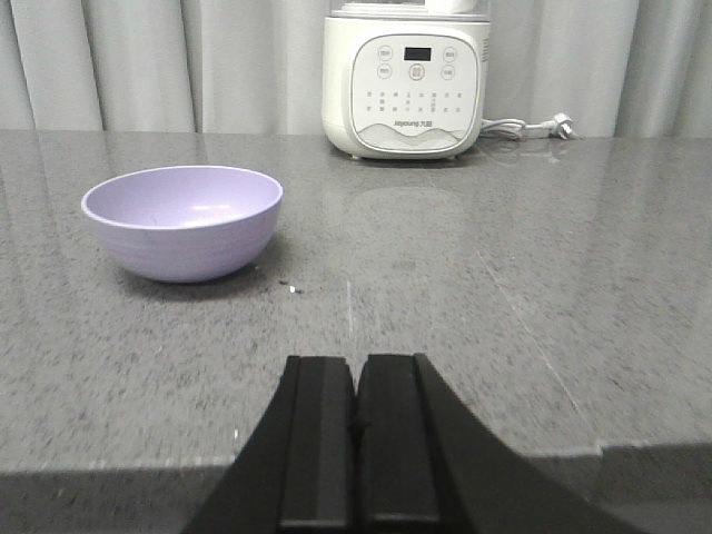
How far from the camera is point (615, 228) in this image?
50.6cm

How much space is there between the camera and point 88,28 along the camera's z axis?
77.4 cm

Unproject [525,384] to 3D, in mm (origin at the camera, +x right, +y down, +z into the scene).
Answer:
(91, 73, 299)

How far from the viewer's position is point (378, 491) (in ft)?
0.25

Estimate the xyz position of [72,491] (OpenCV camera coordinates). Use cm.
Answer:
(-12.5, 10.6, 24.5)

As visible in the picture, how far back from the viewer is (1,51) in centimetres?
76.4

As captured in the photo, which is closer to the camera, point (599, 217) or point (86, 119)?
point (599, 217)

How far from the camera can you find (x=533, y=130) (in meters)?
0.84

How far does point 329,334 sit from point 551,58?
0.67 metres

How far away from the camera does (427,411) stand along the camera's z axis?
93mm

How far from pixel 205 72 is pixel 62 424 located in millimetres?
629

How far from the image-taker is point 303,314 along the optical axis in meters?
0.36

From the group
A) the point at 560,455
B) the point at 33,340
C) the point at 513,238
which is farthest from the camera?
the point at 513,238

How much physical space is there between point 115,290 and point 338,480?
1.133 ft

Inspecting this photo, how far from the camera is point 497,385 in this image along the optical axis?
297 millimetres

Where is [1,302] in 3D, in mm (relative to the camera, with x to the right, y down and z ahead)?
(-232, 34, 364)

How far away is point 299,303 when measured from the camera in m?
0.37

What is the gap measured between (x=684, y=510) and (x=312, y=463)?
289 mm

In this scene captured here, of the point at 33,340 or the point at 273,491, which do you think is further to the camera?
the point at 33,340

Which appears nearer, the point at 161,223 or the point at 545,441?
the point at 545,441

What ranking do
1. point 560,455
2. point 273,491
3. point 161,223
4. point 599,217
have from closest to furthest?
point 273,491 < point 560,455 < point 161,223 < point 599,217

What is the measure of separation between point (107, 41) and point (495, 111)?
57.5 cm

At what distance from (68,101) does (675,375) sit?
81.7cm
